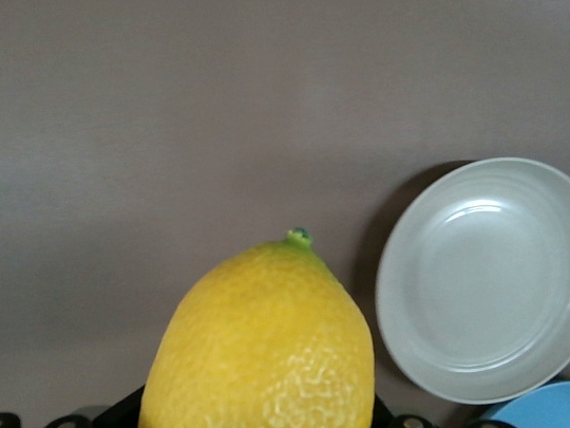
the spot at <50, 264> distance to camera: 284 mm
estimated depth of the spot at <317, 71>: 301 mm
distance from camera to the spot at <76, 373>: 294 mm
